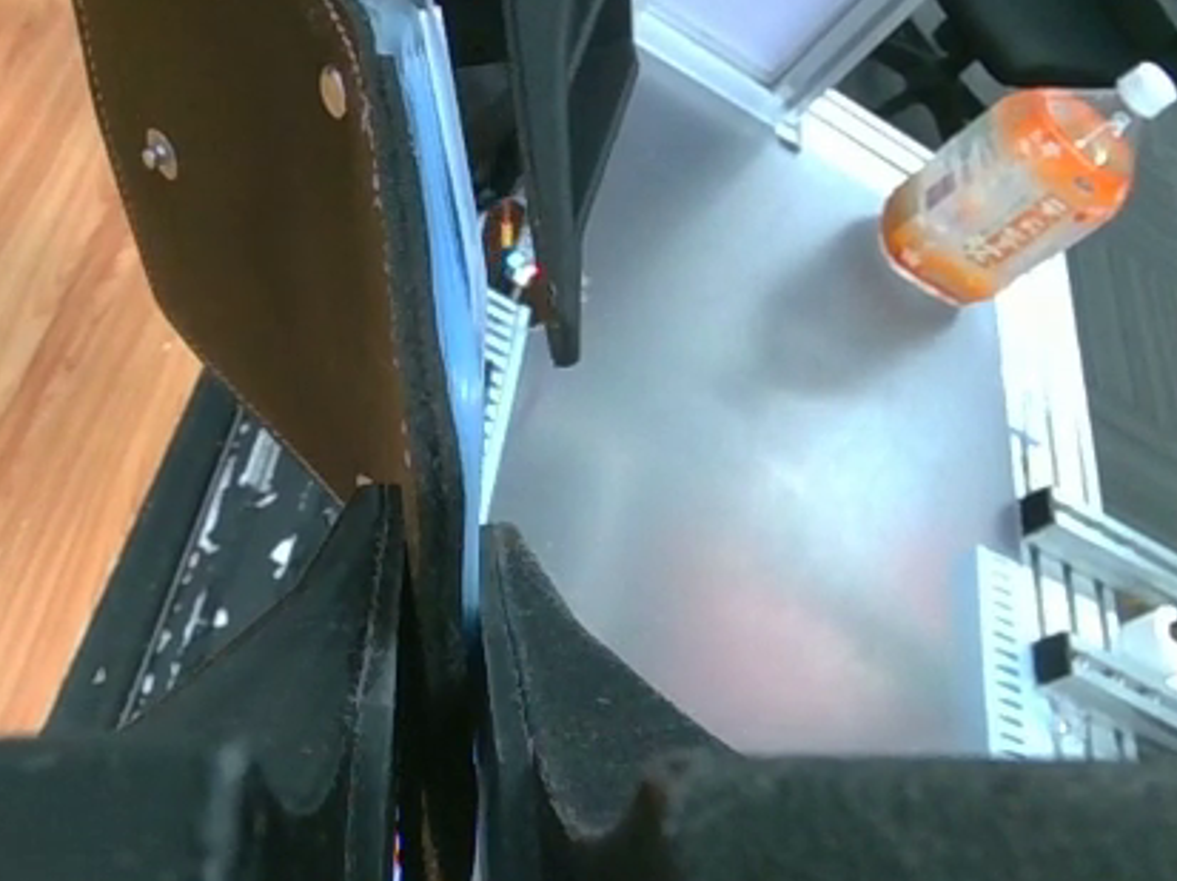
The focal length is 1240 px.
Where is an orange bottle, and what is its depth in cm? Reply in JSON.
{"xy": [1024, 183], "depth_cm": 80.3}
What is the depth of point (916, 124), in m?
2.60
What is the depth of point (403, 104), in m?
0.13
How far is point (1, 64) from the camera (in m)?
0.60
